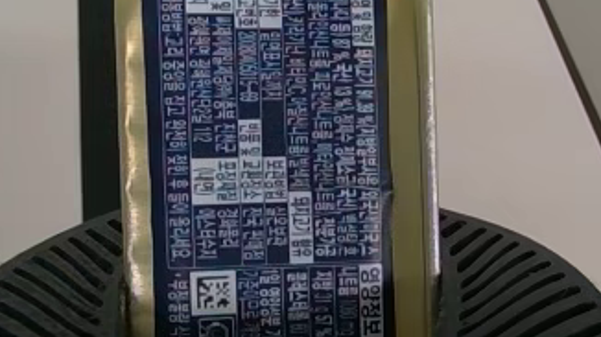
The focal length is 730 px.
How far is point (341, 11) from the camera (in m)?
0.10
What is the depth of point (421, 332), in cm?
10.7
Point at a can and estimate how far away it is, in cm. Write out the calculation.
Position in the image: (279, 162)
Edge pixels: (124, 215), (435, 204)
Apparent size = sqrt((435 - 124)^2 + (215 - 204)^2) = 311 px
Actual size ≈ 4.5 cm
Distance from the camera = focal length * actual size / apparent size = 730 * 4.5 / 311 = 10.6 cm
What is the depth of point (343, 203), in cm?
10.5
